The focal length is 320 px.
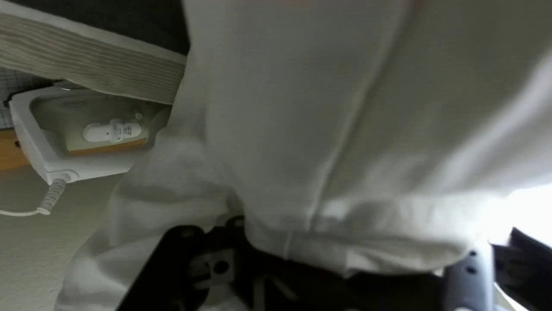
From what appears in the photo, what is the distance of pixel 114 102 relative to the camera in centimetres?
47.6

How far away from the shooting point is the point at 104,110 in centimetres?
46.7

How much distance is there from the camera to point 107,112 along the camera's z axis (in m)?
0.468

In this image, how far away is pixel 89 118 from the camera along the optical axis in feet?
1.494

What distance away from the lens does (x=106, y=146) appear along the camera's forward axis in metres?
0.469

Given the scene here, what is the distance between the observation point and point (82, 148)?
0.452m
